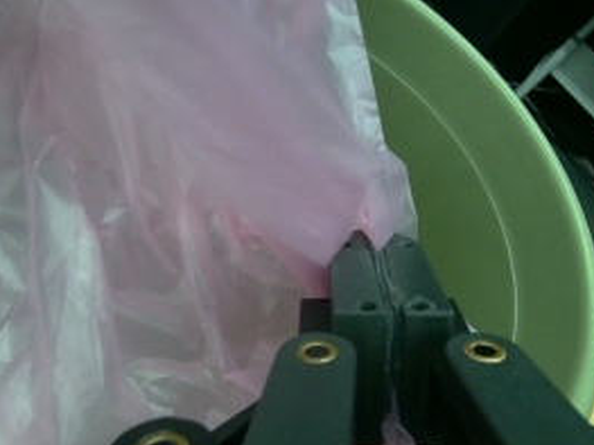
The scene depth at the surface at [380, 229] is 11.2 cm.
The camera is separated from the pink bag at [77, 188] by 16.6 cm.
The distance from the camera to the surface at [579, 120] exceeds that to the surface at [240, 181] by 176.8 cm.
Measured from the camera, the surface at [14, 53] is 17.1 cm away.
The depth gap between the surface at [577, 385] and the farther surface at [403, 150] is 10.6 cm.
The distance between the camera and the surface at [141, 364] comes out to 15.0 cm.
